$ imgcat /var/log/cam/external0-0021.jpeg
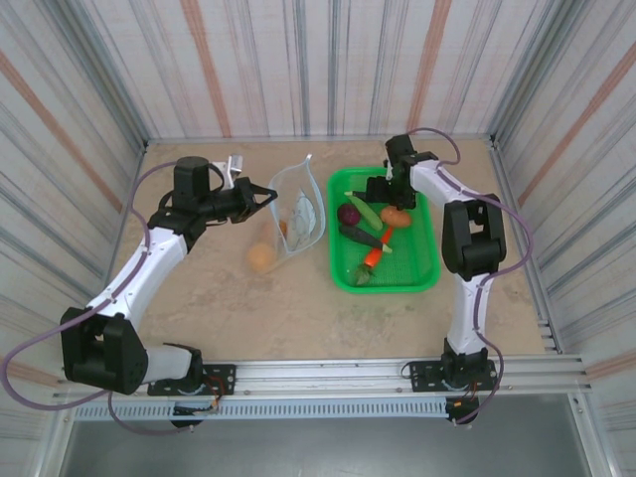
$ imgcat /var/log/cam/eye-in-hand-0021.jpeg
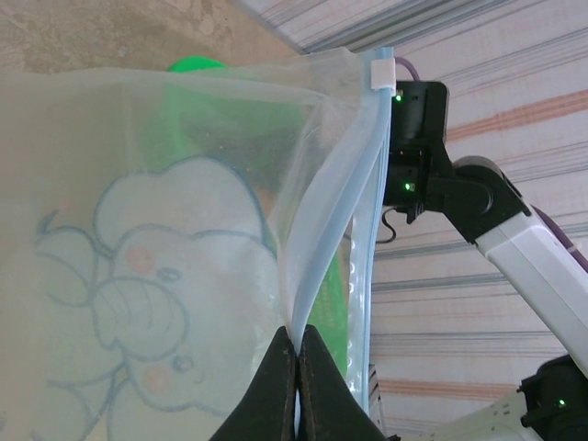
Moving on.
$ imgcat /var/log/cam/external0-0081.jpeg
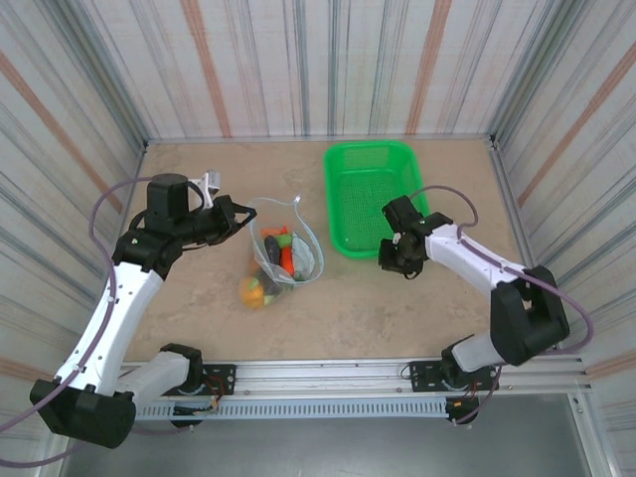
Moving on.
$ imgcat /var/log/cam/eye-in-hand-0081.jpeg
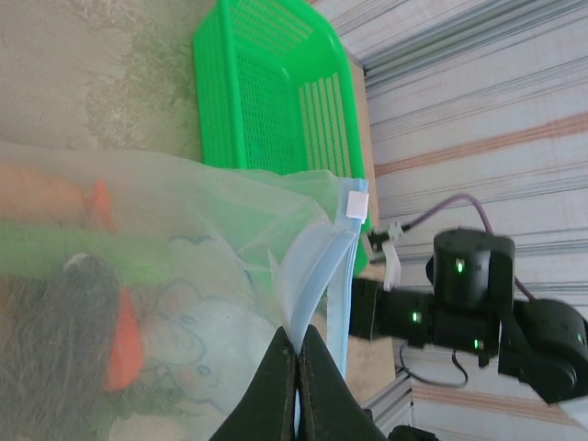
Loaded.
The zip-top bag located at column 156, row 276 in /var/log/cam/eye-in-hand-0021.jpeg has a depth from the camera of thirty centimetres.
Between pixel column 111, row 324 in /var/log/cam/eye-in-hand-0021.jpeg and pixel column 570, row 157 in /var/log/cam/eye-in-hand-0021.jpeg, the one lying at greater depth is pixel column 570, row 157 in /var/log/cam/eye-in-hand-0021.jpeg.
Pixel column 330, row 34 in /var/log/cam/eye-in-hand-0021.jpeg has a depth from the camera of seventy-seven centimetres.
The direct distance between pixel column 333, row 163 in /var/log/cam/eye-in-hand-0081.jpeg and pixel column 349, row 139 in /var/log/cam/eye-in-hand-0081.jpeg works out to four centimetres.
